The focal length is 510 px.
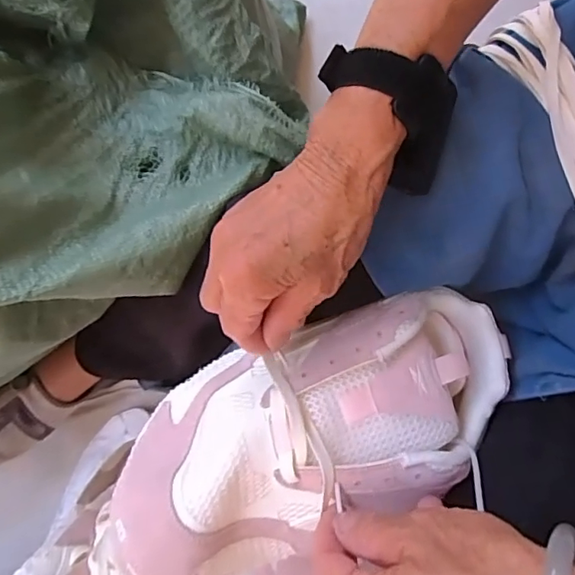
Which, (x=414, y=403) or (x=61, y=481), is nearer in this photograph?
(x=414, y=403)

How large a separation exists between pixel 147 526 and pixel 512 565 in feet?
0.577

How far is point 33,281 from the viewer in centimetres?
34.0

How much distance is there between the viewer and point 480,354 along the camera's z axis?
0.335 metres

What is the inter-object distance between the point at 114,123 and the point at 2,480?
48.8 centimetres

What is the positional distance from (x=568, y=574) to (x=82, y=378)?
1.793 ft

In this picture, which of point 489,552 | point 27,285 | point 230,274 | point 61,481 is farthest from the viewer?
point 61,481

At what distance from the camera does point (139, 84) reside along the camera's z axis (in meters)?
0.488

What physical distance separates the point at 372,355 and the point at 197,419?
4.15 inches

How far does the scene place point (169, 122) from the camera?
44.6cm

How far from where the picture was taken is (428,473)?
0.287 m

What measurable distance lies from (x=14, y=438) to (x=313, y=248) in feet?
1.640

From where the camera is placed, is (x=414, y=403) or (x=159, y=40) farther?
(x=159, y=40)

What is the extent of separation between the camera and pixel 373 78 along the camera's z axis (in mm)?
226

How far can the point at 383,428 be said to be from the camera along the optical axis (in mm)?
306

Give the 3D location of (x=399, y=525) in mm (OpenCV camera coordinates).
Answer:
(53, 101, 247)

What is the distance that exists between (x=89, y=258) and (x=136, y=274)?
31 mm

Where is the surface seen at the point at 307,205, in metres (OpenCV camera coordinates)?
(0.011, -0.041, 0.242)

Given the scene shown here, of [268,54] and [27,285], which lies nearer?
[27,285]

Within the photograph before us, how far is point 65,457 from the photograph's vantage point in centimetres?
72.3

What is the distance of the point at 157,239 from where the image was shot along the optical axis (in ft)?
1.233

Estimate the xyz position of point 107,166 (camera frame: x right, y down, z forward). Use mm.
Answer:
(-147, -106, 443)

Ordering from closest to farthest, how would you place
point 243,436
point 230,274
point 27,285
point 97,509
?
1. point 230,274
2. point 243,436
3. point 27,285
4. point 97,509
